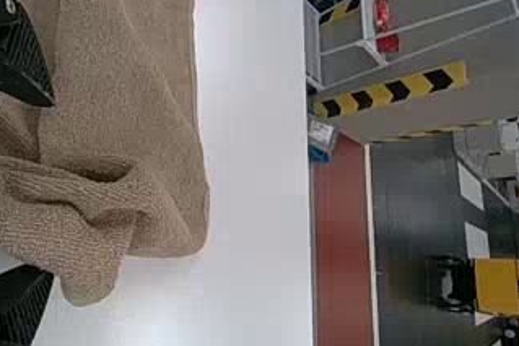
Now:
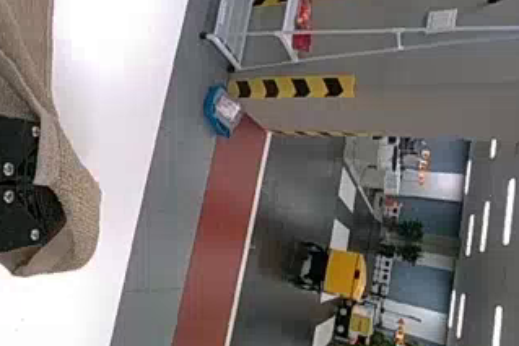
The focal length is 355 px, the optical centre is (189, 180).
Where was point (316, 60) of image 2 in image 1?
[410, 58]
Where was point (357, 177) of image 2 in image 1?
[477, 170]
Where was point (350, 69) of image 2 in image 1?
[456, 55]
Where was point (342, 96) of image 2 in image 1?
[453, 87]
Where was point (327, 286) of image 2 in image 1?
[483, 306]
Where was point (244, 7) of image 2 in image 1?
[312, 30]
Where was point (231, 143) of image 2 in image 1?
[331, 167]
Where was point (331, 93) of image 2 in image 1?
[437, 87]
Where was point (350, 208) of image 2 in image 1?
[480, 207]
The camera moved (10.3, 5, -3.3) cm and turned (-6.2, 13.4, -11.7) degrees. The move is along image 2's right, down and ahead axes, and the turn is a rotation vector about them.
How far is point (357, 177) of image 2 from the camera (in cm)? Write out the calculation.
Same point in image 1: (477, 170)
Lens distortion: small
Without the rotation = (477, 170) rotated by (6.2, -13.4, 11.7) degrees = (360, 179)
Shift in x = 360 − 357 = 3 px, too small to triangulate
Depth by eye ≈ 726.9 cm
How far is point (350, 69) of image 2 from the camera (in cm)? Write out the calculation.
Same point in image 1: (456, 55)
Lens distortion: small
Without the rotation = (456, 55) rotated by (6.2, -13.4, 11.7) degrees = (371, 75)
Shift in x = 371 − 350 = 21 px
Pixels from centre = 371 − 189 = 182 px
Depth = (focal length × move right − pixels from centre × move ahead) ÷ shift = (355 × 10.3 − 182 × (-3.3)) ÷ 21 = (3656.5 − (-600.6)) ÷ 21 = 4257.1 ÷ 21 = 202.7 cm
